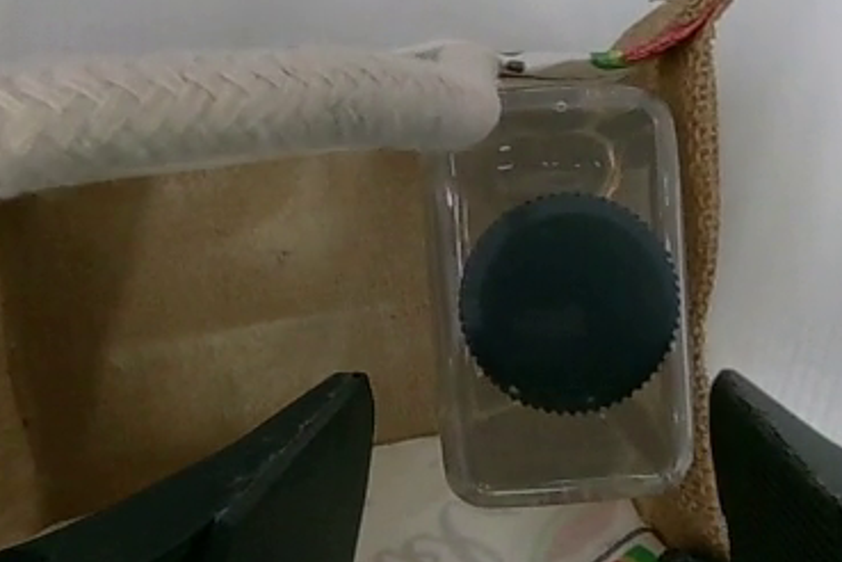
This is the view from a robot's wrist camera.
What's the camera depth reading for the canvas bag at pixel (17, 357) in cm? Reply in plain English.
Answer: I'd say 28.9 centimeters.
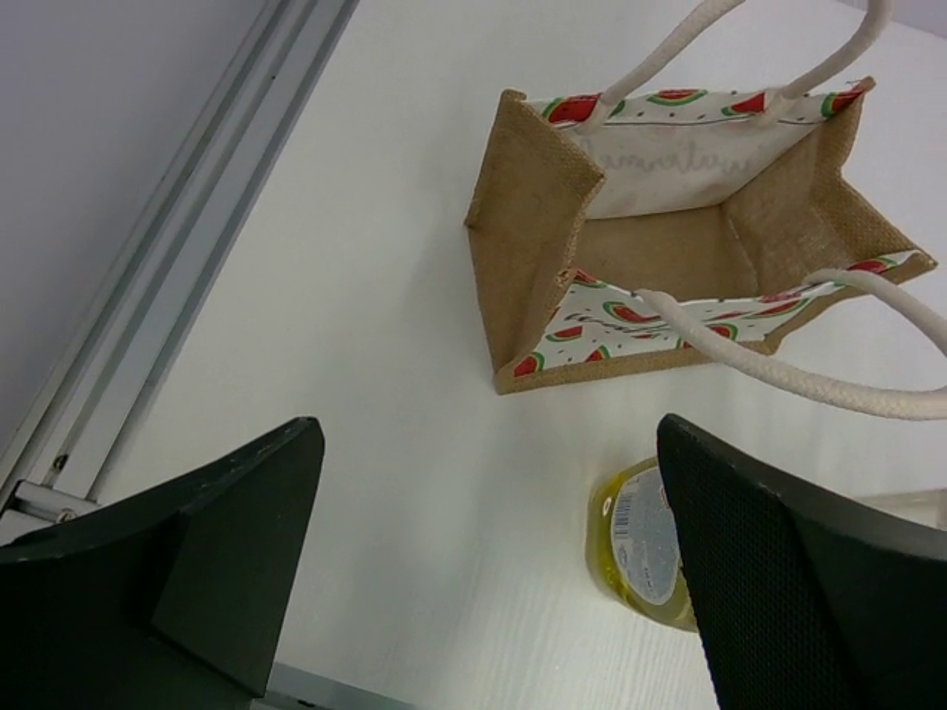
What's the camera depth reading for the canvas bag at pixel (708, 198) in cm? Reply in plain English.
Answer: I'd say 44.3 centimeters.
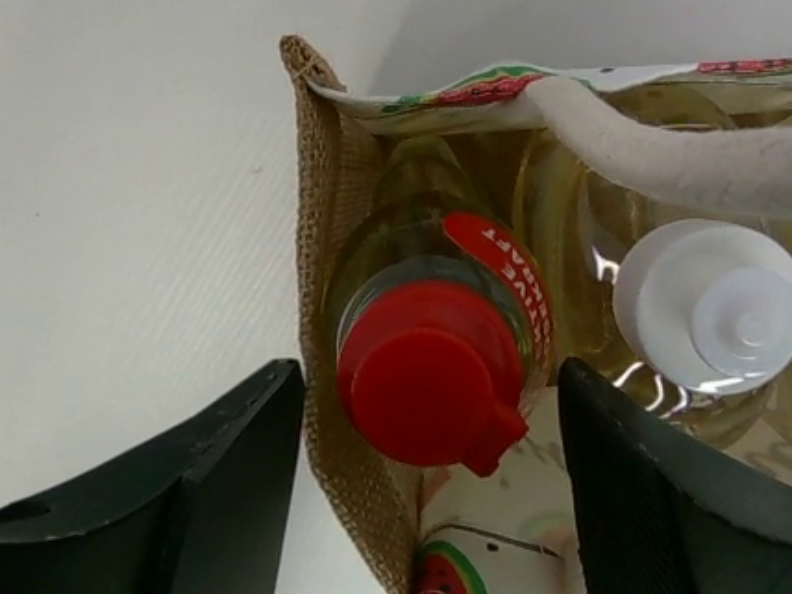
What's the camera depth reading for the white cap at pixel (709, 300) in cm? Reply in plain English.
Answer: I'd say 11.6 centimeters.
